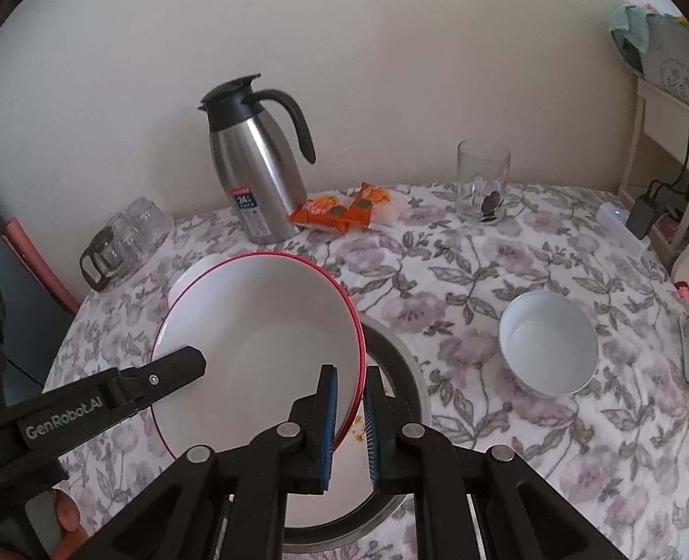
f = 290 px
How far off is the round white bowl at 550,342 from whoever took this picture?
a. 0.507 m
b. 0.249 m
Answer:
b
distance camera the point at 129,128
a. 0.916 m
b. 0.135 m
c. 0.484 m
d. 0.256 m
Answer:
c
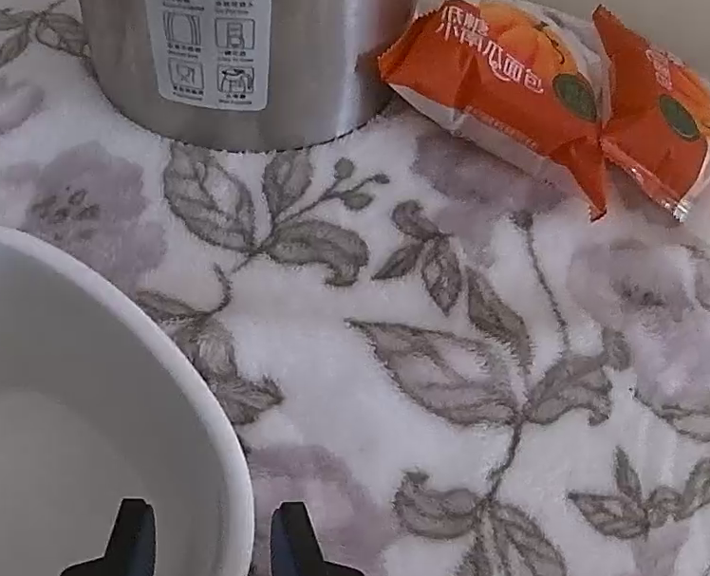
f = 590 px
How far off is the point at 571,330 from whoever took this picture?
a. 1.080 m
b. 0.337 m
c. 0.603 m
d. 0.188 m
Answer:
d
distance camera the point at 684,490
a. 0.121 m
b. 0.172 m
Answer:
b
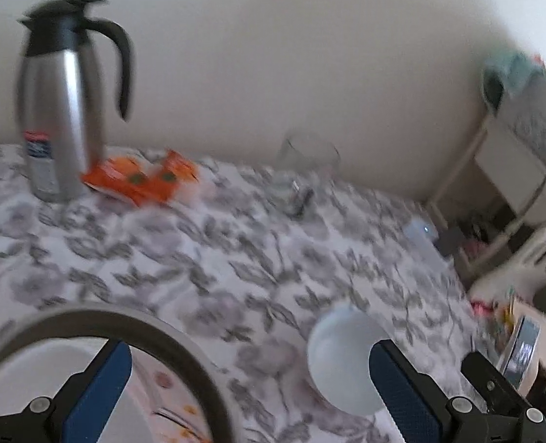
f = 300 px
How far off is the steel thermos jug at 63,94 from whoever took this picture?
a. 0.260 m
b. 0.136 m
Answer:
a
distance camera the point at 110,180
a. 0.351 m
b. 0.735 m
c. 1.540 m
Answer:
a
